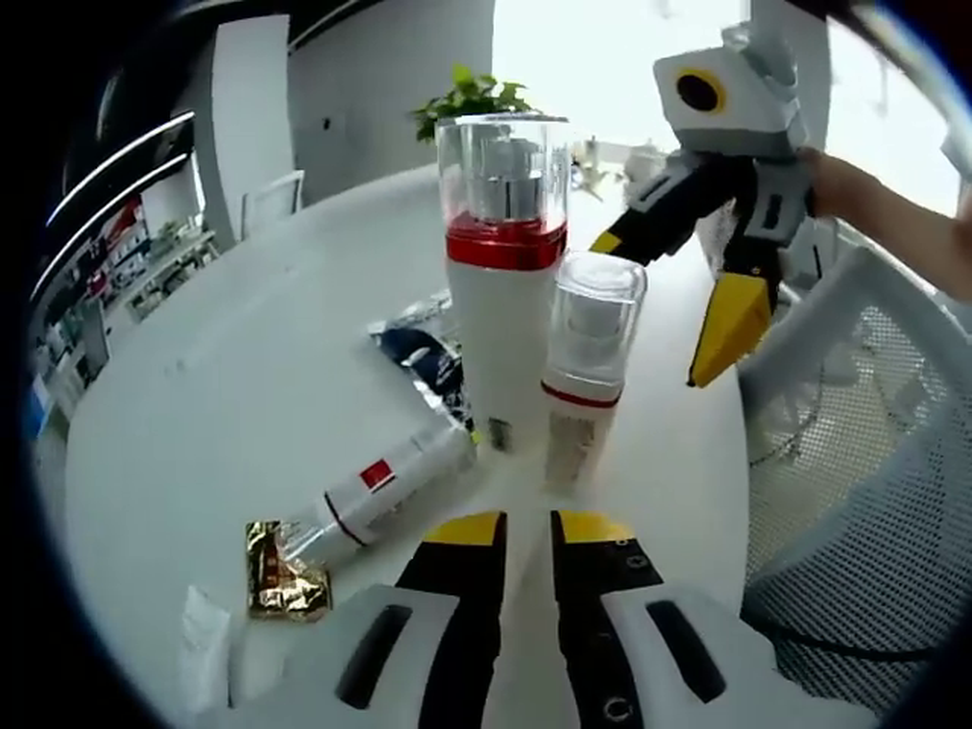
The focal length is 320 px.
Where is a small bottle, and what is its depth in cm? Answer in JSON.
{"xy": [599, 296], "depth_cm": 8.3}
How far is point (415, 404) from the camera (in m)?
0.210
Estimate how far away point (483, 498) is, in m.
0.163
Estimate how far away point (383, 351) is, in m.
0.244
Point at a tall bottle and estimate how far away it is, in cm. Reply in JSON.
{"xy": [504, 163], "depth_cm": 7.8}
